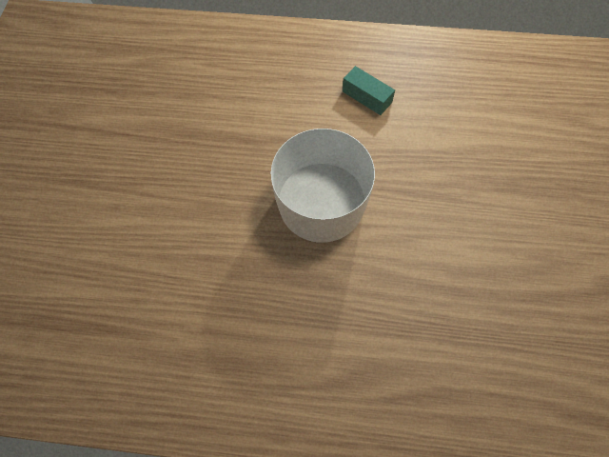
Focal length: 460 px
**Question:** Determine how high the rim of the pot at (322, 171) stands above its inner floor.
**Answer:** Approximately 10.7 centimeters.

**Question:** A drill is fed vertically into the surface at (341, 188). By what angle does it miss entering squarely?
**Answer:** Approximately 0°.

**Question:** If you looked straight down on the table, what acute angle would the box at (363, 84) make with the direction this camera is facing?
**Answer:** Approximately 48°.

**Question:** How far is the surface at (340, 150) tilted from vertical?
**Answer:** Approximately 3°.

